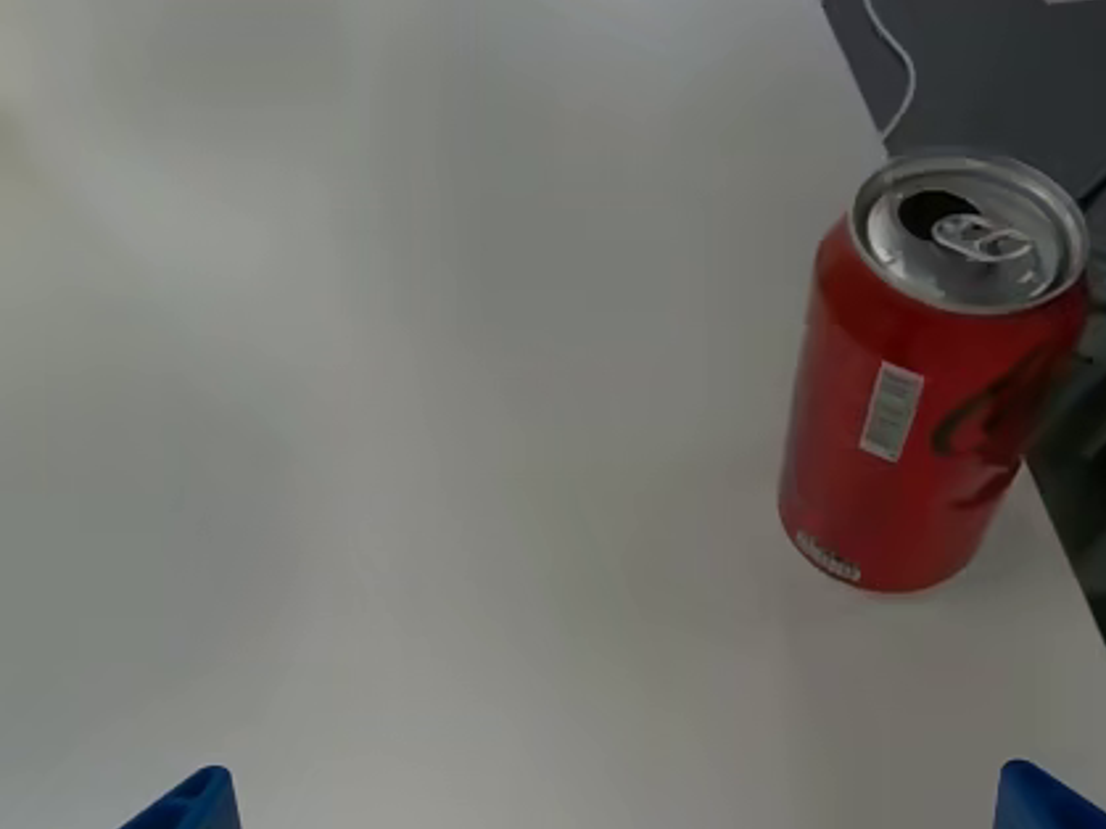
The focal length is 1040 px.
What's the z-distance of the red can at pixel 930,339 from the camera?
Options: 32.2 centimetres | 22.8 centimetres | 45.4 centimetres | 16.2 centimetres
22.8 centimetres
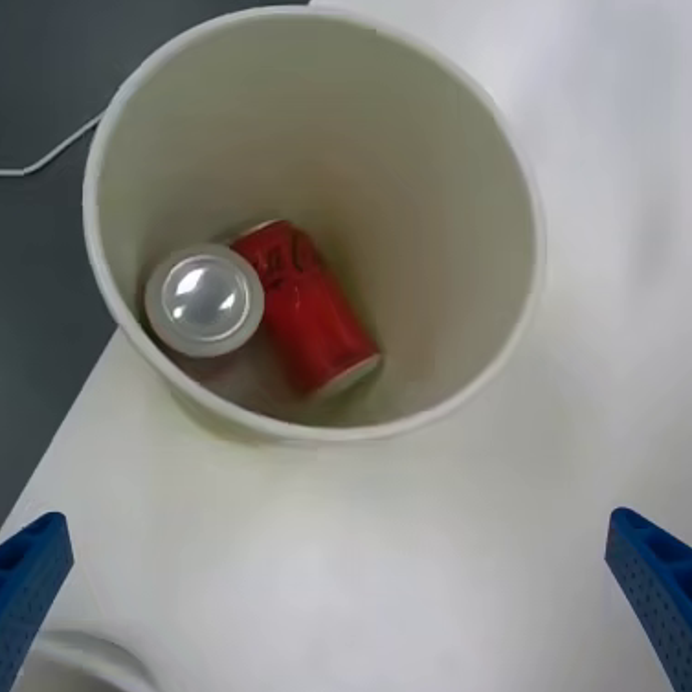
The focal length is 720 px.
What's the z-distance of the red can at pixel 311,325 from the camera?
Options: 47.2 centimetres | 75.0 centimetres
47.2 centimetres
